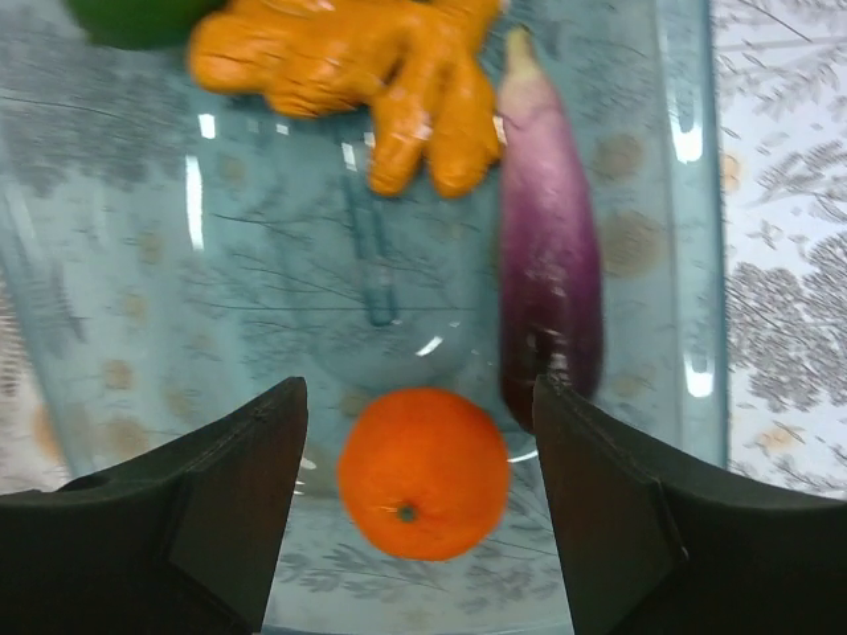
<question>After going 20 centimeters forward, am I still short of the green fruit located at x=134, y=25? True or false?</question>
<answer>False.</answer>
<question>After a 10 centimeters push forward along its pointing axis, is the end effector still shy of the eggplant located at x=551, y=281? True or false?</question>
<answer>False.</answer>
<question>Is the eggplant located at x=551, y=281 found on the right side of the jaws from the camera's view? True or false?</question>
<answer>True.</answer>
<question>For alignment with the green fruit located at x=134, y=25, is a left correction of the hand required? True or false?</question>
<answer>True.</answer>
